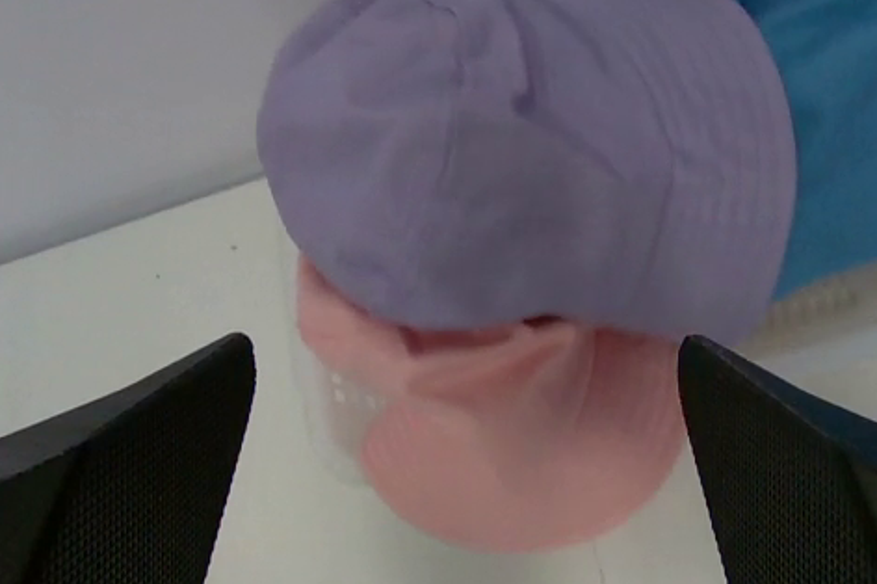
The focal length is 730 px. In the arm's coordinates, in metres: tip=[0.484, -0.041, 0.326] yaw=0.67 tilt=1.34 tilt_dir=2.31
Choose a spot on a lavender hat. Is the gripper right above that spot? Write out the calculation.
Lavender hat: at (539, 127)
Going straight down, the gripper lands at: (589, 473)
Error right in the picture ≈ 0.006 m (measured in the arm's xy plane; from this camera angle, the point appears left of the landing spot)
Error up in the picture ≈ 0.092 m
Picture right, in the arm's axes = (cos(yaw), sin(yaw)) = (cos(0.67), sin(0.67)) = (0.784, 0.621)
Picture up, in the arm's axes = (-sin(yaw), cos(yaw)) = (-0.621, 0.784)
Move = error right × picture right + error up × picture up = 0.006 × (0.784, 0.621) + 0.092 × (-0.621, 0.784) = (-0.052, 0.076) m
Target = tip + move = (0.484, -0.041) + (-0.052, 0.076) = (0.432, 0.035) m
Distance to move = √((-0.052)² + 0.076²) = 0.092 m
Lined up (within 0.02 m)? 0.092 ≥ 0.02, so no
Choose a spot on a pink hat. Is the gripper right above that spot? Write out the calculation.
Pink hat: at (504, 443)
Going straight down, the gripper lands at: (589, 473)
Error right in the picture ≈ -0.028 m
Error up in the picture ≈ 0.008 m
Picture right, in the arm's axes = (cos(yaw), sin(yaw)) = (cos(0.67), sin(0.67)) = (0.784, 0.621)
Picture up, in the arm's axes = (-sin(yaw), cos(yaw)) = (-0.621, 0.784)
Move = error right × picture right + error up × picture up = -0.028 × (0.784, 0.621) + 0.008 × (-0.621, 0.784) = (-0.027, -0.011) m
Target = tip + move = (0.484, -0.041) + (-0.027, -0.011) = (0.457, -0.052) m
Distance to move = √((-0.027)² + (-0.011)²) = 0.029 m
Lined up (within 0.02 m)? 0.029 ≥ 0.02, so no
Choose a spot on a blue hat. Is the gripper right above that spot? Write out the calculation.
Blue hat: at (853, 36)
Going straight down, the gripper lands at: (589, 473)
Error right in the picture ≈ 0.114 m
Error up in the picture ≈ 0.133 m
Picture right, in the arm's axes = (cos(yaw), sin(yaw)) = (cos(0.67), sin(0.67)) = (0.784, 0.621)
Picture up, in the arm's axes = (-sin(yaw), cos(yaw)) = (-0.621, 0.784)
Move = error right × picture right + error up × picture up = 0.114 × (0.784, 0.621) + 0.133 × (-0.621, 0.784) = (0.007, 0.175) m
Target = tip + move = (0.484, -0.041) + (0.007, 0.175) = (0.491, 0.134) m
Distance to move = √(0.007² + 0.175²) = 0.175 m
Lined up (within 0.02 m)? 0.175 ≥ 0.02, so no
